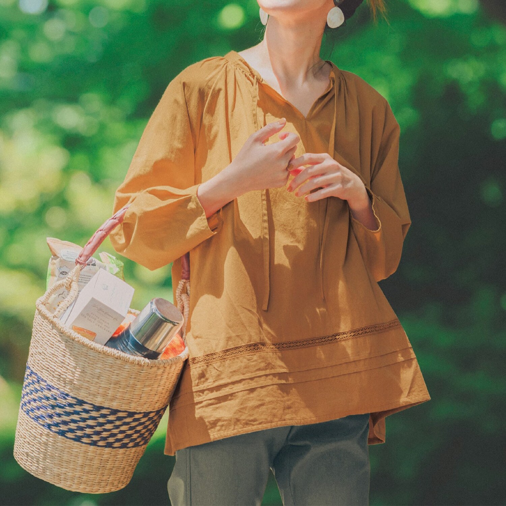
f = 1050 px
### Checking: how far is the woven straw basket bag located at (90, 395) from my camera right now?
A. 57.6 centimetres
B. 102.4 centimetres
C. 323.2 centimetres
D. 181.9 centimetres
D

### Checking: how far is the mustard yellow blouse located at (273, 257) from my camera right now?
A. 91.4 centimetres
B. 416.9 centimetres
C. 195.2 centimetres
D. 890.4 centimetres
C

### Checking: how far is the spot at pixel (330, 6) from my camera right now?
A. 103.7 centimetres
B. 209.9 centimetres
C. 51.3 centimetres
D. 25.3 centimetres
B

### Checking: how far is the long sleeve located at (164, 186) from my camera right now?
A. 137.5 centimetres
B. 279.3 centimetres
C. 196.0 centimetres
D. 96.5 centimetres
C

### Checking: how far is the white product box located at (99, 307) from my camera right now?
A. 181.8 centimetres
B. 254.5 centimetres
A

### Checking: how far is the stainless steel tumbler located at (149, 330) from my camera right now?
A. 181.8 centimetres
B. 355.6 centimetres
A

